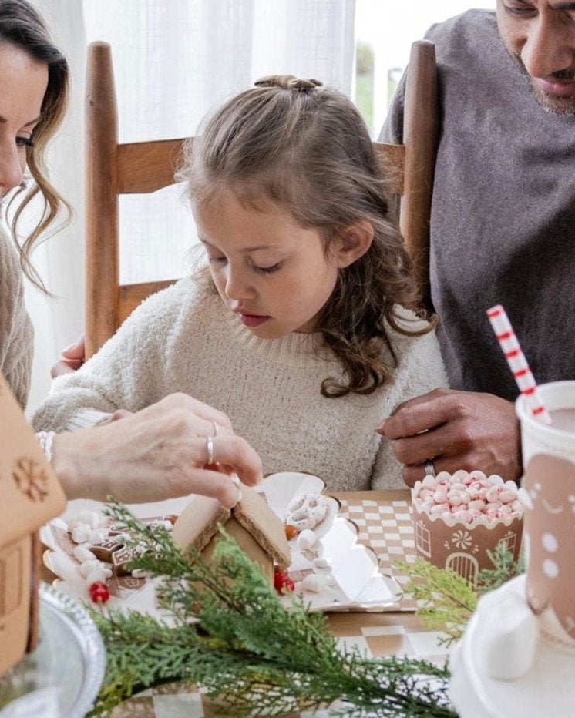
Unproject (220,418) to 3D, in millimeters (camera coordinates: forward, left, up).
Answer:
(1402, 64, -57)

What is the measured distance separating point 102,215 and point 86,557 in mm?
902

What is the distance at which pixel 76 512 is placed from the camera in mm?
1400

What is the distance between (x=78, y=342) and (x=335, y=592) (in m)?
1.24

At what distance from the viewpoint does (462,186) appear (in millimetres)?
2144

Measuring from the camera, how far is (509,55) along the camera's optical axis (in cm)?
213

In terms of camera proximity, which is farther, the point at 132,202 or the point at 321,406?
the point at 132,202

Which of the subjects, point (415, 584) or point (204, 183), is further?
point (204, 183)

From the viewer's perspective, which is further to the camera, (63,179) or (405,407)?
(63,179)

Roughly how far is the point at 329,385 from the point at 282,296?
185 millimetres

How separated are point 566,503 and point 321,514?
19.3 inches

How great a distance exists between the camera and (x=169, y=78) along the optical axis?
265 cm

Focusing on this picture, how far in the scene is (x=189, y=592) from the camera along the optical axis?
3.75 feet

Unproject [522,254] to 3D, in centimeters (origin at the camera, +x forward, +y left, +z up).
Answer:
(208, -33, 15)

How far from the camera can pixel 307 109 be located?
195cm

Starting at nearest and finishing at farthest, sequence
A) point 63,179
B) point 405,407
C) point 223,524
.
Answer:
point 223,524
point 405,407
point 63,179

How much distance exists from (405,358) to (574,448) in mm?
1209

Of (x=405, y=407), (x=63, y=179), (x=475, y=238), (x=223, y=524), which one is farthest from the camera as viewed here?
(x=63, y=179)

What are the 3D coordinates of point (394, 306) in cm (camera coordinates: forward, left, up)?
(208, -15, 8)

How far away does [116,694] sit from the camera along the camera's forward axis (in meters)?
1.06

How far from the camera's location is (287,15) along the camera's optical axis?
265 cm

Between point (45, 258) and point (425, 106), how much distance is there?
911mm

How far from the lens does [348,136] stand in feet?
6.48
